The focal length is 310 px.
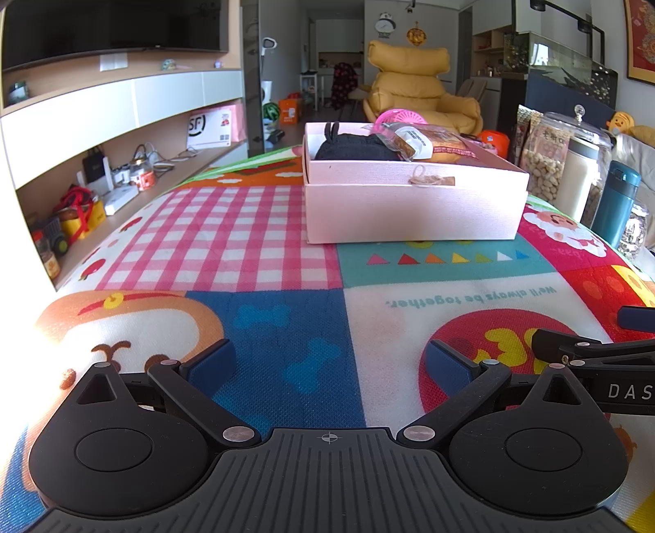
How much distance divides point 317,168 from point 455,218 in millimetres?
121

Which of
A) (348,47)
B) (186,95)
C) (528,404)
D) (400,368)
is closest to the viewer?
(528,404)

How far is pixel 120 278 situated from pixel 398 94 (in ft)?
7.352

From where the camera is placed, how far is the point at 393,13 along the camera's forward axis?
385.0cm

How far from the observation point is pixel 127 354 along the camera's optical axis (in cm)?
14.6

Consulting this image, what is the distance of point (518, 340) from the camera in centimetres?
15.9

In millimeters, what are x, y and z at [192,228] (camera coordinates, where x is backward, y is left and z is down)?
(-261, 126, -39)

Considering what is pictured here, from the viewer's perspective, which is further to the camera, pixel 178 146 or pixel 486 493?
pixel 178 146

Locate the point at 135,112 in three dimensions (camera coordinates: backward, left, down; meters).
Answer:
(-0.858, 0.717, -0.586)

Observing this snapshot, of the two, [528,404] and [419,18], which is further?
[419,18]

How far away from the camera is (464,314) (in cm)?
17.9

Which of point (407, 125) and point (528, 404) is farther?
point (407, 125)

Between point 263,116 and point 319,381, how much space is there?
8.475 ft

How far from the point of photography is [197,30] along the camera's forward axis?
1184mm

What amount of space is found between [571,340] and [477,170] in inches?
6.10

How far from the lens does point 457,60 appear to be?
13.028 feet

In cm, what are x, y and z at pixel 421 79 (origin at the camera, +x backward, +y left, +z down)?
(-192.1, -70.4, -145.2)

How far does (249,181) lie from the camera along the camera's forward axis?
366mm

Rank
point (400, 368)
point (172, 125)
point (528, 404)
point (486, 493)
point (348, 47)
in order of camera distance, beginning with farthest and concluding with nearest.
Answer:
point (348, 47)
point (172, 125)
point (400, 368)
point (528, 404)
point (486, 493)

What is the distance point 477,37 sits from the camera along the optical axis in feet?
10.801

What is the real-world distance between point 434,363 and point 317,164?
15.2cm

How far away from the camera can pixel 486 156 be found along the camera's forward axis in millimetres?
269

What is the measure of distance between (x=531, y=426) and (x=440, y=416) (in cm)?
2.4
